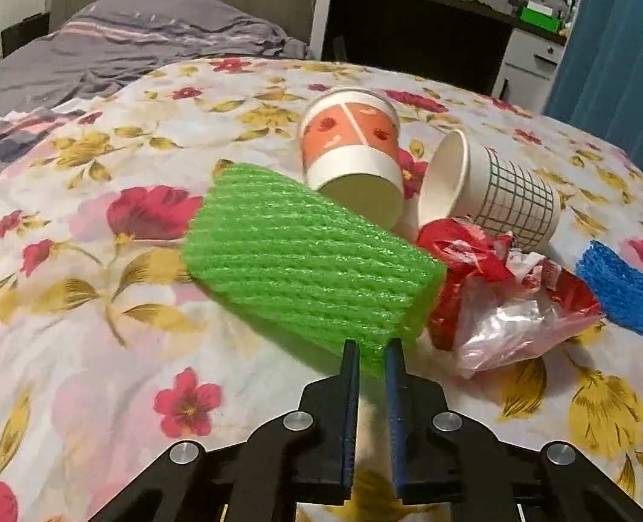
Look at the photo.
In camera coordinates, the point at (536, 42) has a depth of 99 cm.
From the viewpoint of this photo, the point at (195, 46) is 106 cm away.
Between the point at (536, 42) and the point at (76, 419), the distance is 150 cm.
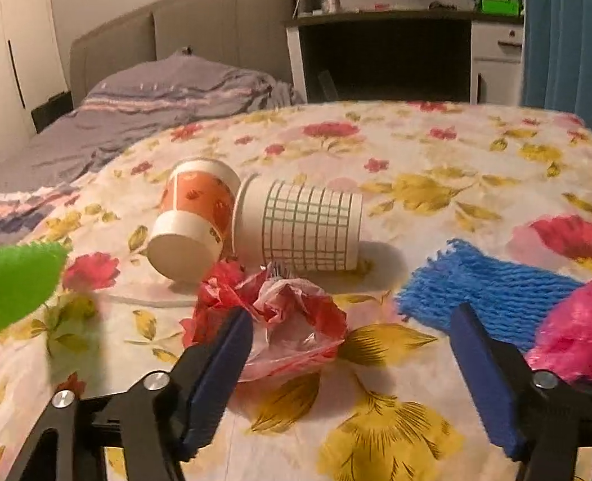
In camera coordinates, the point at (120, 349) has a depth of 21 cm.
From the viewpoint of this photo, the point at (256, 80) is 139 cm away.
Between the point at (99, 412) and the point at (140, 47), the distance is 223 cm.
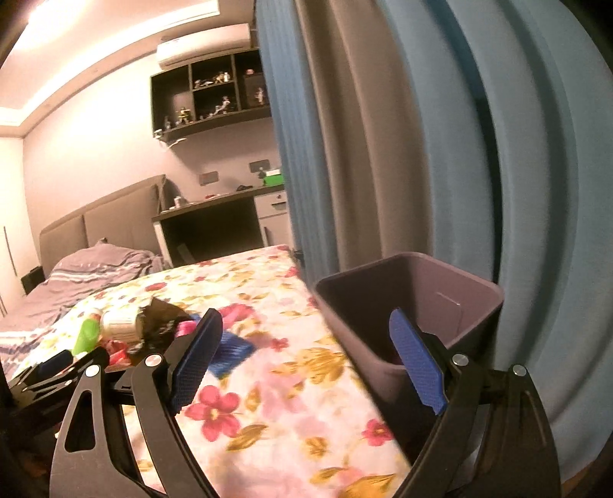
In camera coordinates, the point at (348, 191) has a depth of 53 cm.
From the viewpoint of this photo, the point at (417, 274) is 43 cm away.
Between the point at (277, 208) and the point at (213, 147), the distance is 92 cm.
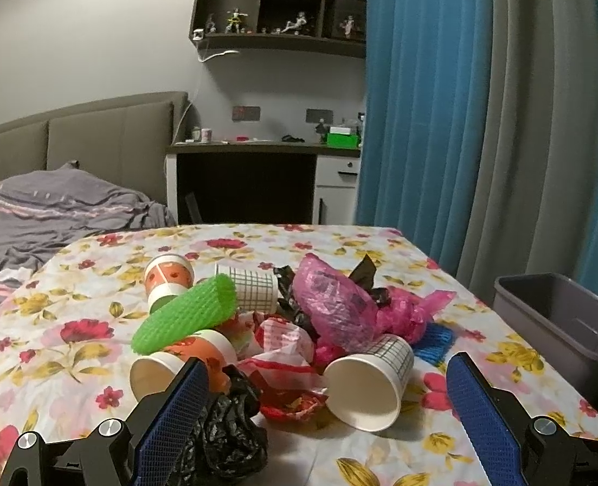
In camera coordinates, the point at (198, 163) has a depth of 171 cm.
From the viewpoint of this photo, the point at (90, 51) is 160 cm away.
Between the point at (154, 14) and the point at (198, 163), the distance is 113 cm.
